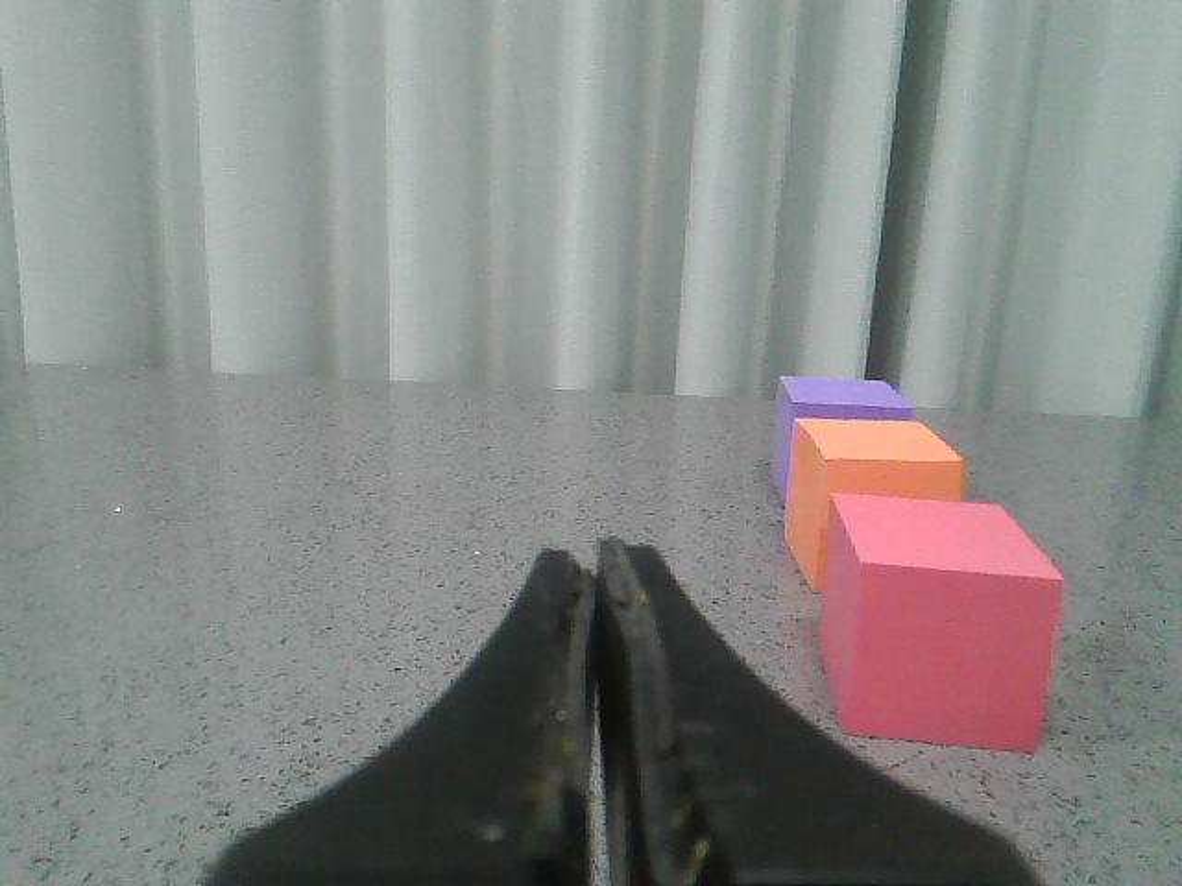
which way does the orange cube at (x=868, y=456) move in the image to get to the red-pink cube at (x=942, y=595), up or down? Down.
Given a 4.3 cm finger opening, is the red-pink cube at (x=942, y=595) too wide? Yes.
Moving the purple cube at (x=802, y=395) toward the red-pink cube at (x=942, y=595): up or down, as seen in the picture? Down.
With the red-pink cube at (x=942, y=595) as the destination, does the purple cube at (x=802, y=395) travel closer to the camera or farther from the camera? Closer.
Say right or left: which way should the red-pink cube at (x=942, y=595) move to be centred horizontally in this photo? Left.
